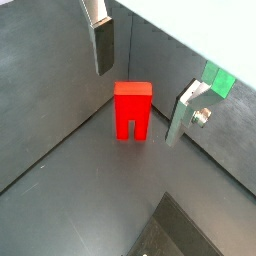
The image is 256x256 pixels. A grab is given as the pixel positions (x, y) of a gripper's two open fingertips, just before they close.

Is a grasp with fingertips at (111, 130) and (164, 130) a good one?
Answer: No

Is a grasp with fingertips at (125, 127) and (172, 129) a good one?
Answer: No

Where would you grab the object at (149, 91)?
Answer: [[108, 103], [156, 107]]

